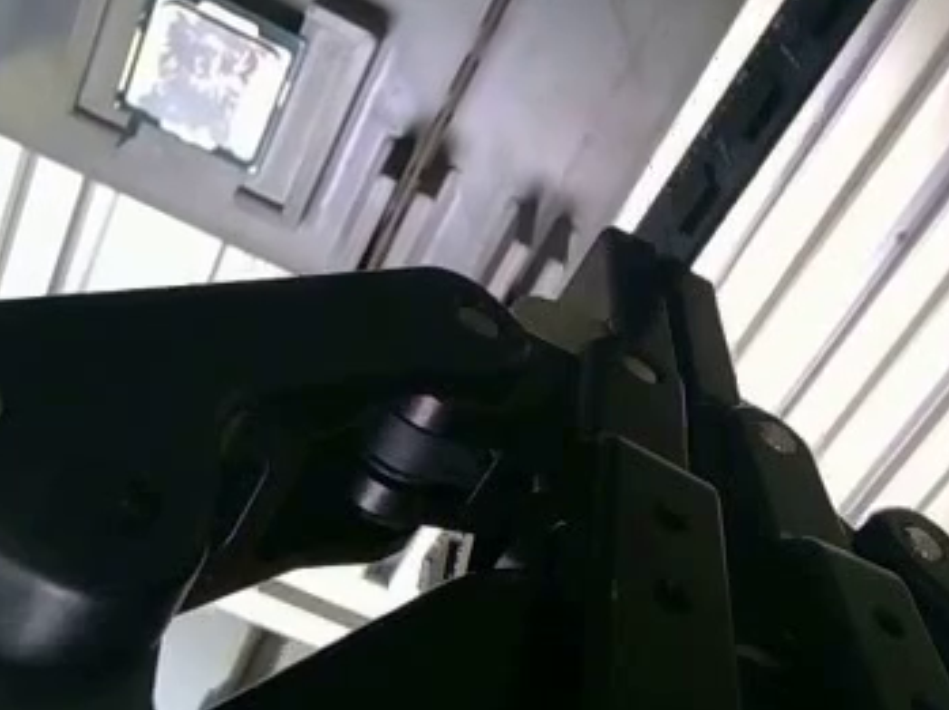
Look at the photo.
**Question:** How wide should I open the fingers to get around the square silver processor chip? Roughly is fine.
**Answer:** 4 cm

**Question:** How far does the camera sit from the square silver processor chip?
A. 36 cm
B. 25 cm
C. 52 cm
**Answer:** B

